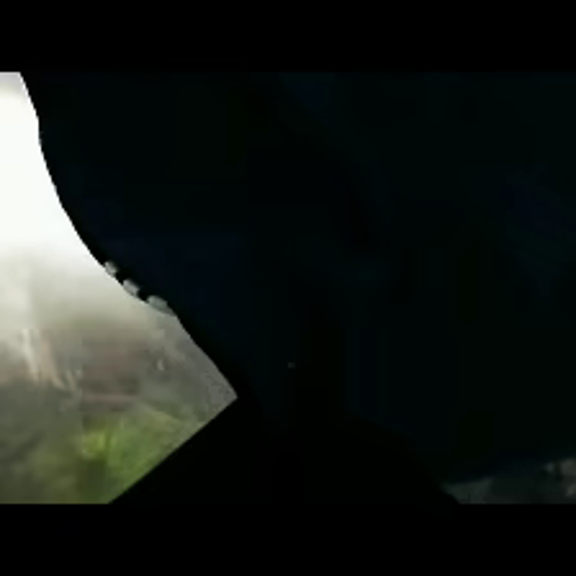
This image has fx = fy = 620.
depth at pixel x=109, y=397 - 30.5 cm
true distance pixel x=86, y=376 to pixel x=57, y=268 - 5.4 cm
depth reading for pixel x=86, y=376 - 30.1 cm
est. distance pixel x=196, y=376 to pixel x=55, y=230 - 9.8 cm
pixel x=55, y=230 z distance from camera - 28.9 cm
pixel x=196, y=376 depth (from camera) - 31.2 cm
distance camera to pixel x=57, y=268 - 29.2 cm
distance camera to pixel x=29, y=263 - 28.9 cm
